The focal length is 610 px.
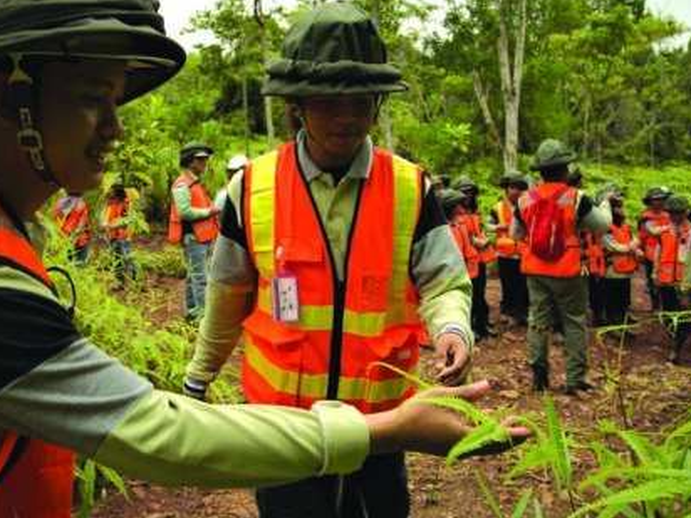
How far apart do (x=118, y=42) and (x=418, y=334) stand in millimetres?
1573

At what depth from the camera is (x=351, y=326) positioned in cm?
219

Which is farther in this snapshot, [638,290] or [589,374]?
[638,290]

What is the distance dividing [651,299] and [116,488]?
997 cm

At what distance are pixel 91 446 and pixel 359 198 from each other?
4.79 feet

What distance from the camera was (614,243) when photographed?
7.31 m

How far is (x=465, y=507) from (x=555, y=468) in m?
3.28

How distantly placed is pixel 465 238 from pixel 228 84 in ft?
54.3

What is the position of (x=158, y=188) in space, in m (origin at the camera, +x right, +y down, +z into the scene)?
(-4.91, -1.85, 15.79)

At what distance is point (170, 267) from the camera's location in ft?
40.7

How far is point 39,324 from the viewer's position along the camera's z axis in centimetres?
98

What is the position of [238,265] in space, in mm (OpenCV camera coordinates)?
(-432, 26, 2449)

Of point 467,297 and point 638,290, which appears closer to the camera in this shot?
point 467,297

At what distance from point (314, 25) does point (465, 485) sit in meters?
3.47

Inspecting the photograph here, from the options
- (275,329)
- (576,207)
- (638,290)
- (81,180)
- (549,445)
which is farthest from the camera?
(638,290)

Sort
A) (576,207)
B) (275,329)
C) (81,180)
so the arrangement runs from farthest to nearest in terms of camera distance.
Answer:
(576,207) → (275,329) → (81,180)

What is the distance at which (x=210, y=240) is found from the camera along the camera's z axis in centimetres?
933

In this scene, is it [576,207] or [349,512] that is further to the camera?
[576,207]

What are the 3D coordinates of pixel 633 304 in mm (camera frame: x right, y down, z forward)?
(5414, 849, 11596)

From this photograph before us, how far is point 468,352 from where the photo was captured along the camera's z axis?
207 cm

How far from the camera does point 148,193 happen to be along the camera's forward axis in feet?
52.2

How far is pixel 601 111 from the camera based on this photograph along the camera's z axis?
86.7 feet

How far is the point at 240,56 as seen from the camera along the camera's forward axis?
65.5ft
